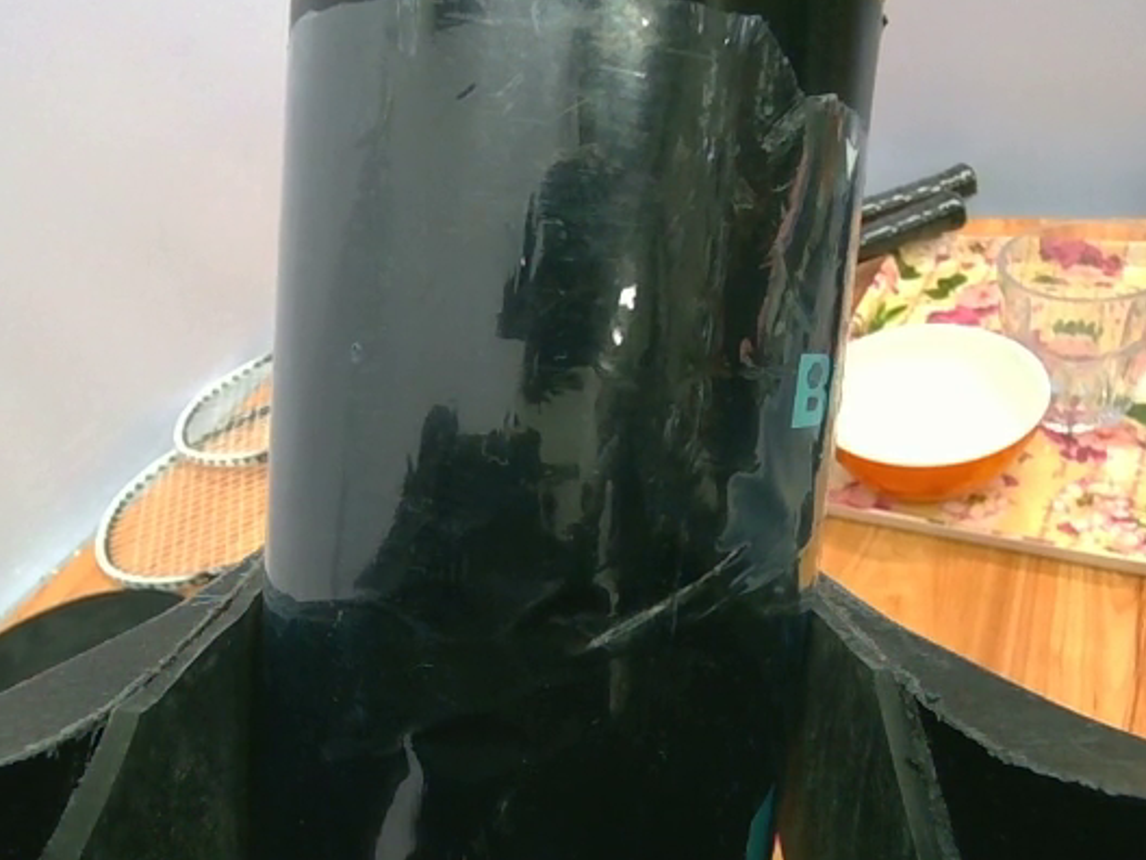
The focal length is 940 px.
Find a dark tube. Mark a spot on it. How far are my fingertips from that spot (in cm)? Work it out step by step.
Where the fingertips would meet: at (529, 565), depth ≈ 14.9 cm
Dark tube: at (580, 87), depth ≈ 8.6 cm
Ahead = object depth − fingertip depth = 8.6 − 14.9 = -6.3 cm
Right of the fingertips ≈ 0.5 cm
Down from the fingertips ≈ -5.1 cm
Distance = √(ahead² + right² + down²) = √((-6.3)² + 0.5² + (-5.1)²) = 8.1 cm
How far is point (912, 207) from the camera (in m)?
0.678
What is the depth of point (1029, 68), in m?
0.689
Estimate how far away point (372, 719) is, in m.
0.097
